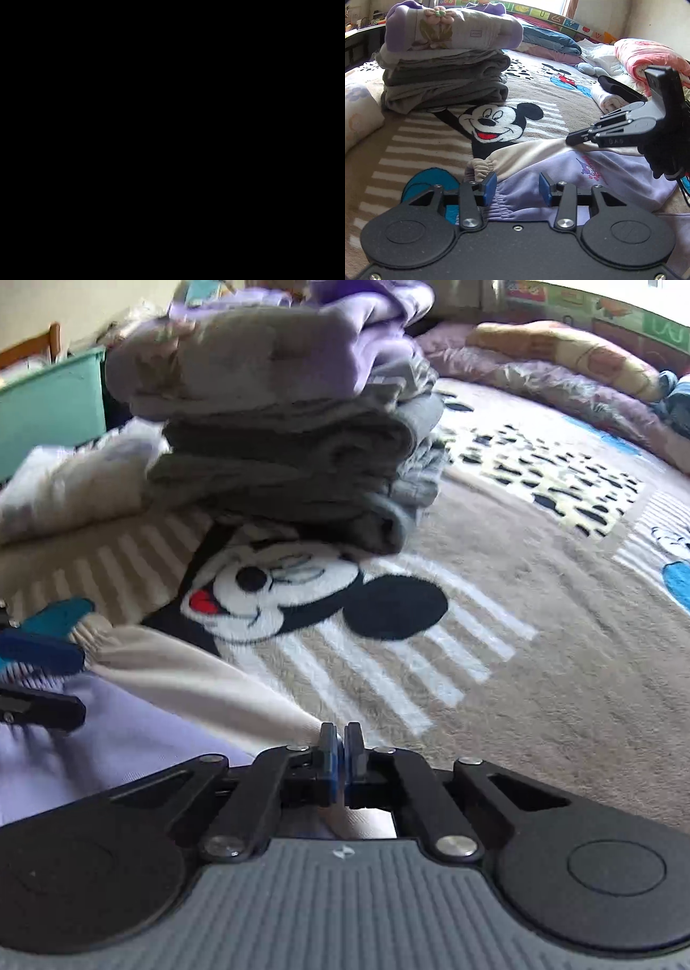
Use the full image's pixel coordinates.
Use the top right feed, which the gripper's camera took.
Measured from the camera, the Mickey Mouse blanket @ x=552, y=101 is 37.8 cm away.
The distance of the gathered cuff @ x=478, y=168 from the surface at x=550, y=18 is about 157.6 cm.
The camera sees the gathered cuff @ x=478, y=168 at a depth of 15.5 cm.
